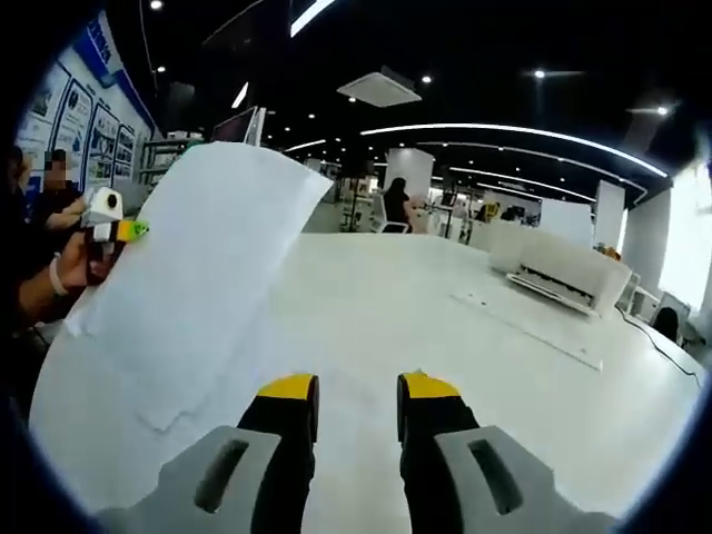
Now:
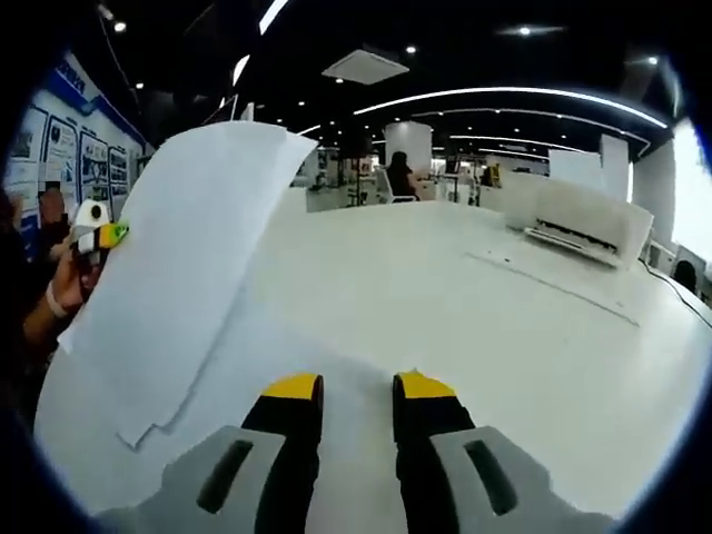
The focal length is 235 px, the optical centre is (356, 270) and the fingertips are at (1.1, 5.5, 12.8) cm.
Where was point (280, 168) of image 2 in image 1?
[303, 203]
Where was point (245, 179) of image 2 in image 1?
[270, 209]
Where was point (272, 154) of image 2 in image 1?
[296, 189]
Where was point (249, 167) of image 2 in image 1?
[275, 198]
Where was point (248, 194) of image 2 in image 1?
[272, 223]
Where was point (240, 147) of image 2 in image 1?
[268, 176]
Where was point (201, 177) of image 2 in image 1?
[229, 196]
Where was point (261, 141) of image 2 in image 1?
[287, 175]
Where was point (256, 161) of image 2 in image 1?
[282, 193]
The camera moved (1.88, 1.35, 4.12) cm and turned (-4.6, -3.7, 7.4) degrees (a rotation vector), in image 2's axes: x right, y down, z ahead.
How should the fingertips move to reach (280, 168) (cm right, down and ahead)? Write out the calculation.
Same point in image 1: (303, 203)
Lens distortion: too large to triangulate
Depth by eye: about 20.0 cm
Right of the camera: about -7.2 cm
Down from the camera: about -9.7 cm
From the fingertips = (right, down, depth) - fingertips = (-7.2, -9.7, 20.0) - (1.1, 5.5, 12.8) = (-8.3, -15.2, 7.2) cm
Is that point where the fingertips would close? no
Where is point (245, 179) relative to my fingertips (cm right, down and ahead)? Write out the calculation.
Same point in image 1: (270, 209)
Lens distortion: too large to triangulate
Depth by eye: about 19.2 cm
Right of the camera: about -10.6 cm
Down from the camera: about -8.6 cm
From the fingertips = (right, down, depth) - fingertips = (-10.6, -8.6, 19.2) - (1.1, 5.5, 12.8) = (-11.7, -14.1, 6.4) cm
Is that point where the fingertips would close? no
